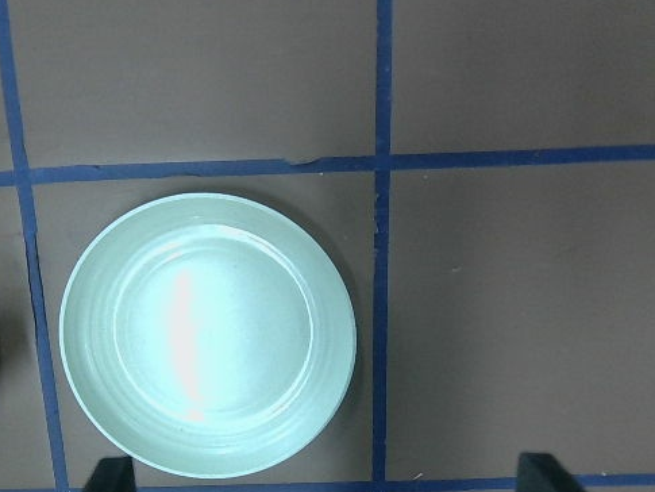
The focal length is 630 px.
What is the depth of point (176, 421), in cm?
45.2
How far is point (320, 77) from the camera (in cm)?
40.1
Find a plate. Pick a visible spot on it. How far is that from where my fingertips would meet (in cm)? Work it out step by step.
Where the fingertips would meet: pixel (325, 469), depth ≈ 15.9 cm
Plate: pixel (207, 325), depth ≈ 43.7 cm
Ahead = object depth - fingertip depth = 43.7 - 15.9 = 27.8 cm
Right of the fingertips ≈ -6.1 cm
Down from the fingertips ≈ -3.2 cm
Total distance = √(ahead² + right² + down²) = √(27.8² + (-6.1)² + (-3.2)²) = 28.6 cm
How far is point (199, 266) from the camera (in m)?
0.426
